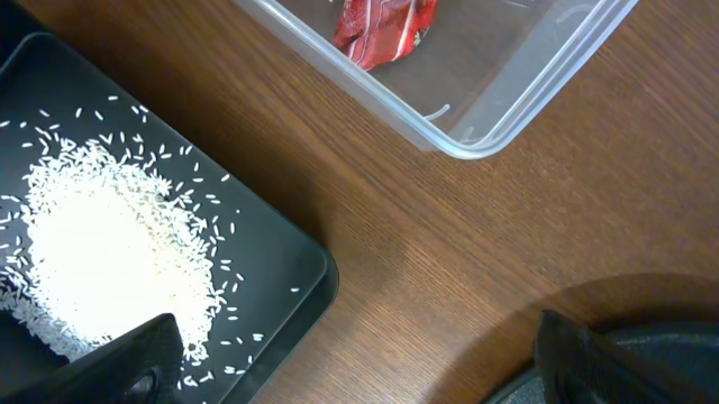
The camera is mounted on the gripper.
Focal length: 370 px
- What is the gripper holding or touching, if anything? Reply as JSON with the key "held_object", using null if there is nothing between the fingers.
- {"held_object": null}
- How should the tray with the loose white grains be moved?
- Keep it level and move it slowly so the grains don't slide or spill.
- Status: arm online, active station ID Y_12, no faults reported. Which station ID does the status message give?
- The active station ID is Y_12.
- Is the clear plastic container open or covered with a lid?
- Open, no lid on
- How far from the camera would you say the rice near (102, 258) is, in millimeters?
- 240 millimeters.
